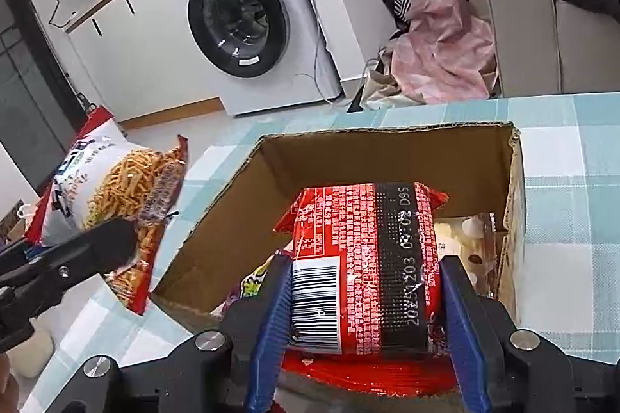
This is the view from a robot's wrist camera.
(1) Is the red snack pack seen at [366, 269] small enough across to fit a 2 centimeters opening? Yes or no?
Solution: No.
(2) How far is the box seen at [473, 162] from where the picture was taken in centimeters?
Solution: 22
(3) How far off is the red snack pack seen at [366, 269] from whoever took this picture in centimeters?
Solution: 11
